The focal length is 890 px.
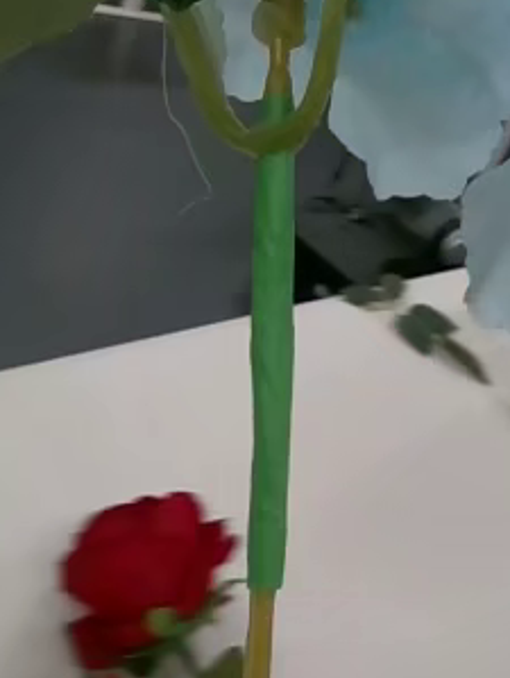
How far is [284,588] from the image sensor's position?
1.587 feet

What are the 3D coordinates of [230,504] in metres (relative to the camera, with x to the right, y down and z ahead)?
(-0.015, 0.100, 0.529)

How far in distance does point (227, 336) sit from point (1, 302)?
1.566 metres

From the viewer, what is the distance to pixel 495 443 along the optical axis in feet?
2.331

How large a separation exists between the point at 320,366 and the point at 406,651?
0.926ft

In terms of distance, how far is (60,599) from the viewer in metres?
0.423

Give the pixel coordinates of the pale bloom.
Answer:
[454,55]

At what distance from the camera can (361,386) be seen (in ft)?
2.325

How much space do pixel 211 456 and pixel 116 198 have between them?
239.3cm

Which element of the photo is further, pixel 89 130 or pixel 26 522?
pixel 89 130

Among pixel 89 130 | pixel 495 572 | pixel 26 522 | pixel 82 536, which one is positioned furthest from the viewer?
pixel 89 130

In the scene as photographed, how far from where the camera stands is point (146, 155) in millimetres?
3250

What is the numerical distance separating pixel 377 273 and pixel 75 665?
214.4cm

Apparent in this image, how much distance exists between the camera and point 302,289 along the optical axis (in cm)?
247.0

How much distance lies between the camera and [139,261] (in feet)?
8.411

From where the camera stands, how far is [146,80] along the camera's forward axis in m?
4.002

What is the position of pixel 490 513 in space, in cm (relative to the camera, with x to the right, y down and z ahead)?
(16.7, 12.4, 62.1)
